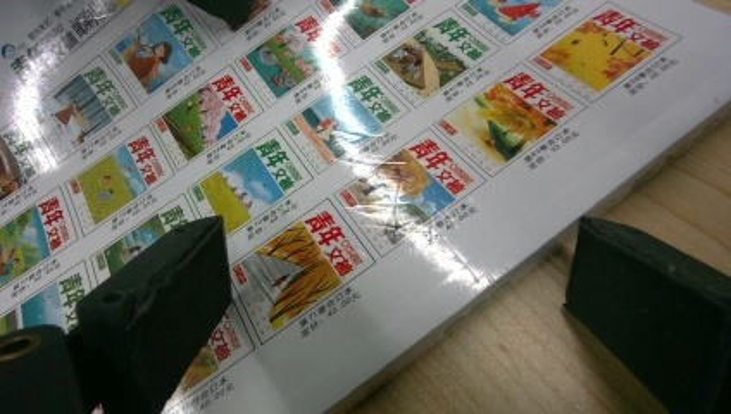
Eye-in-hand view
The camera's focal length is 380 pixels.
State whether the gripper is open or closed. The gripper is open, with its dark jaws spread apart.
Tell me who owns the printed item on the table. I can't tell who owns it from this photo.
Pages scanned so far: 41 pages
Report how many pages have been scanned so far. So far, 41 pages have been scanned.
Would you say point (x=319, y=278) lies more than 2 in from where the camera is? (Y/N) Y
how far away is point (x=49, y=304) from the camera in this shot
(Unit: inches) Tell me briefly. Around 4.0 in.
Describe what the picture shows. A glossy white printed surface with rows of small colorful magazine covers and Chinese text lies on a light wooden table, with dark gripper jaws in the foreground.
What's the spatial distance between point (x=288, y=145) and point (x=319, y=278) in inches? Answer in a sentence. The distance is about 1.8 in.
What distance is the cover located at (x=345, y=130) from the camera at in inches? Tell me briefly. 4.6 in, roughly.
